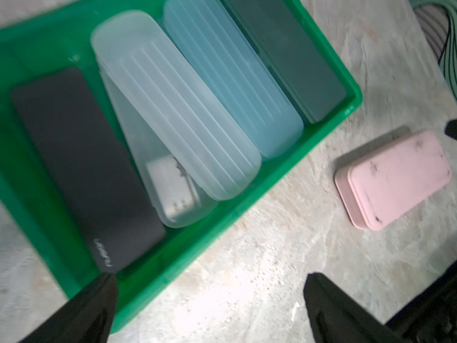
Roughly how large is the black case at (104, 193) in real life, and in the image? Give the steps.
Real size: about 19.2 cm
Edges: (42, 77), (138, 257)
Size in pixels = sqrt((138 - 42)^2 + (257 - 77)^2) = 204 px
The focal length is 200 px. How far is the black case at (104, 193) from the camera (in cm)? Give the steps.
Distance = focal length * real size / size in pixels = 200 * 19.2 / 204 = 18.8 cm
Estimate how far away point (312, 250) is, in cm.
27.1
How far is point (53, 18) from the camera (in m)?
0.183
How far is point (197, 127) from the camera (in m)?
0.227
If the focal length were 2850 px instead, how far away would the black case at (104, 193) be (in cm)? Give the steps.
Distance = focal length * real size / size in pixels = 2850 * 19.2 / 204 = 268.2 cm
